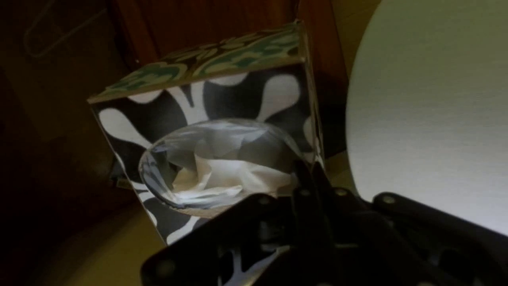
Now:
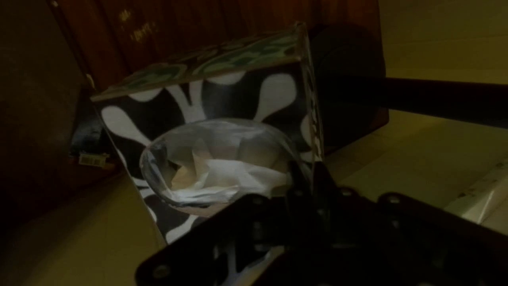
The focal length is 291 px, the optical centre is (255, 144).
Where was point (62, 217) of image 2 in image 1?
[102, 230]
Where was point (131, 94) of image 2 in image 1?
moved
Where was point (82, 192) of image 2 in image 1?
[117, 212]
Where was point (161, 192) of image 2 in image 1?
moved
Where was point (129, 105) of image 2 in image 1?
moved
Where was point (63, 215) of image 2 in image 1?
[103, 228]
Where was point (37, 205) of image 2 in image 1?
[79, 223]
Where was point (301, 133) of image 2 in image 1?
moved
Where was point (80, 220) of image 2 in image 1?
[118, 229]
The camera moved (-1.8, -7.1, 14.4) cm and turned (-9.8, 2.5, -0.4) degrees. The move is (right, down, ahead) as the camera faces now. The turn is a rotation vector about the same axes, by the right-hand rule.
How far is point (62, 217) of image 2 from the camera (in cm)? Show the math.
In image 1: (102, 230)
Lens distortion: small
With the camera's turn undone = (102, 230) rotated by (9.8, -2.5, 0.4) degrees = (91, 178)
Disparity in y = 178 - 217 = -39 px
Pixels from centre = 178 - 144 = 34 px
Depth = (focal length * move down - pixels from centre * move ahead) / disparity = (291 * (-7.1) - 34 * 14.4) / (-39) = (-2066.1 - 489.6) / (-39) = -2555.7 / (-39) = 65.5 cm
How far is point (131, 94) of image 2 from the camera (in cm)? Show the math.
In image 1: it moved, so can't triangulate
Estimated depth ~ 15.1 cm
